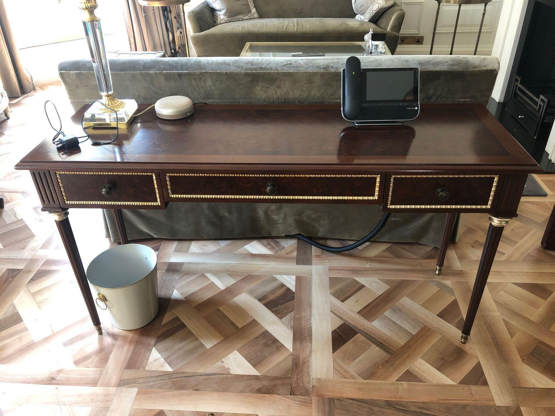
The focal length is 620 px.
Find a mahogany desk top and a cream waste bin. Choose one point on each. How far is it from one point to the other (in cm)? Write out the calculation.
Mahogany desk top: at (291, 170), depth ≈ 181.5 cm
Cream waste bin: at (126, 284), depth ≈ 223.3 cm
Gap across the image ≈ 69.7 cm
Depth gap = 223.3 - 181.5 = 41.8 cm
Straight-line distance = √(gap across the image² + depth gap²) = √(69.7² + 41.8²) = 81.3 cm
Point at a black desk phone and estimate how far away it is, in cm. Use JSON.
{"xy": [379, 94], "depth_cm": 197.9}
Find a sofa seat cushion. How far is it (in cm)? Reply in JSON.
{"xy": [282, 34], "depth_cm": 446.7}
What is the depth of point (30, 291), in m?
2.383
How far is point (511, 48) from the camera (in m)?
3.819
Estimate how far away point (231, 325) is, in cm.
224.0
